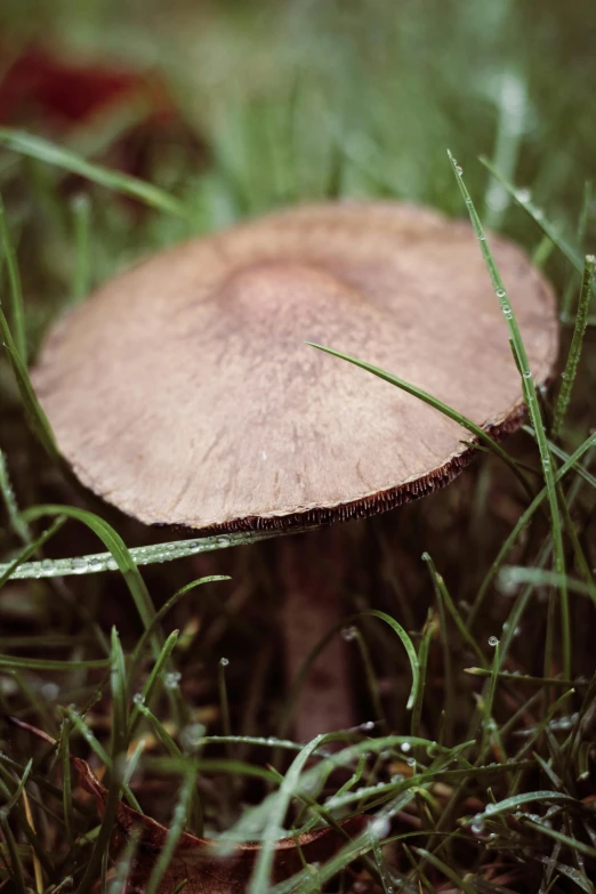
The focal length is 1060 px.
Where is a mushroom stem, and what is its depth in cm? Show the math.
Location: (311, 626)
Edges: (308, 537), (322, 731)
Apparent size = √((322 - 308)² + (731 - 537)²) = 195 px
Actual size ≈ 3.1 cm
Depth = focal length × actual size / apparent size = 1060 × 3.1 / 195 = 16.9 cm
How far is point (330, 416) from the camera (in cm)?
14.1
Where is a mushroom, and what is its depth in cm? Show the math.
Location: (280, 403)
Edges: (70, 462), (549, 294)
Apparent size = √((549 - 70)² + (462 - 294)²) = 508 px
Actual size ≈ 7.3 cm
Depth = focal length × actual size / apparent size = 1060 × 7.3 / 508 = 15.2 cm
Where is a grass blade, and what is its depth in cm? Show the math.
Location: (530, 404)
Edges: (448, 153), (566, 674)
Apparent size = √((566 - 448)² + (674 - 153)²) = 534 px
Actual size ≈ 6.9 cm
Depth = focal length × actual size / apparent size = 1060 × 6.9 / 534 = 13.7 cm
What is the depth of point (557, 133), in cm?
22.8
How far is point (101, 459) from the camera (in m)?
0.149
